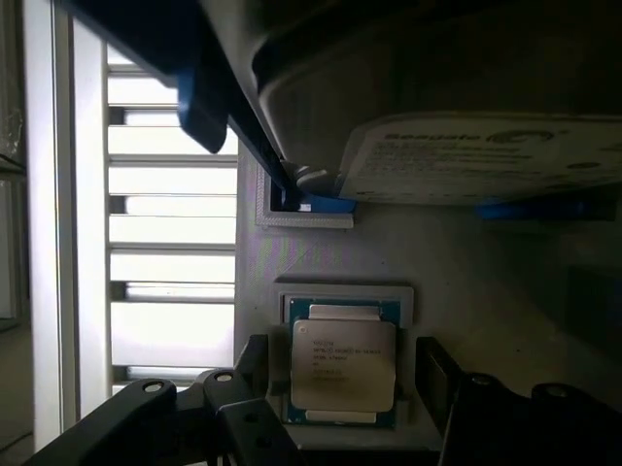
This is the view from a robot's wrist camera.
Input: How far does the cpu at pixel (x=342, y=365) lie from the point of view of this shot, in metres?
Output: About 0.153 metres.
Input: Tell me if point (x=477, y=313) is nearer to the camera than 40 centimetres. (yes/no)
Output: Yes.
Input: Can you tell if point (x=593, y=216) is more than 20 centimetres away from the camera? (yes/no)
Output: No.
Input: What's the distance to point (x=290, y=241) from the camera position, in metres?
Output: About 0.163 metres.
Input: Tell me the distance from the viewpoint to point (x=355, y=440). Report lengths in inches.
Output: 6.5 inches from the camera.
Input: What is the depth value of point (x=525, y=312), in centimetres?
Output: Looks like 16.3 centimetres.
